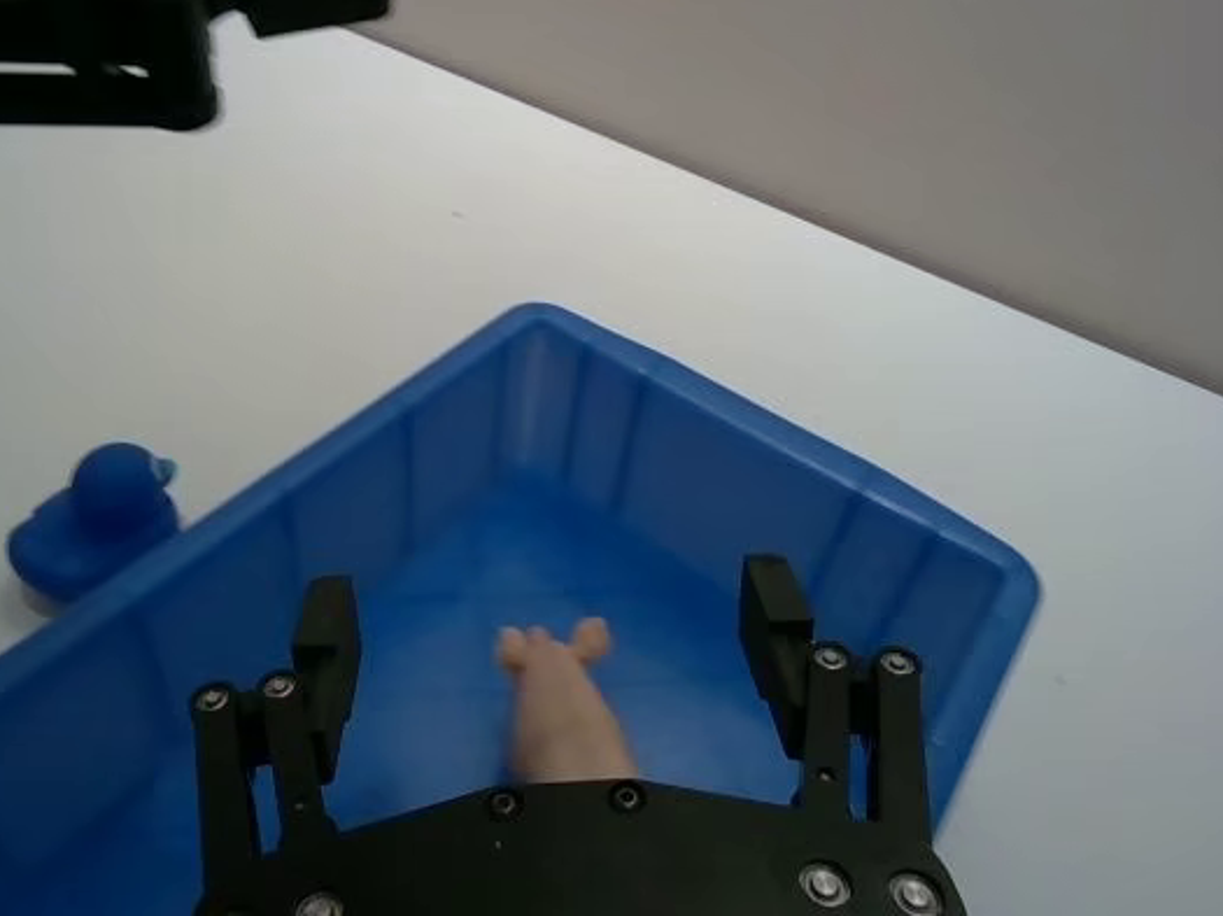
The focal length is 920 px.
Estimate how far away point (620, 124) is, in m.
0.58
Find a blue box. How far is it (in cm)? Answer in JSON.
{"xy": [713, 462], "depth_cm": 29.3}
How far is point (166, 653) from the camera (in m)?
0.23
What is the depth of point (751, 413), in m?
0.28
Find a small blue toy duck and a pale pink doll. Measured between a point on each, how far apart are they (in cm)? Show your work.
Small blue toy duck: pixel (96, 518), depth ≈ 28.0 cm
Pale pink doll: pixel (562, 702), depth ≈ 22.6 cm
Gap in the image plane ≈ 14.5 cm
Depth gap = 28.0 − 22.6 = 5.4 cm
Straight-line distance = √(gap in the image plane² + depth gap²) = √(14.5² + 5.4²) = 15.5 cm
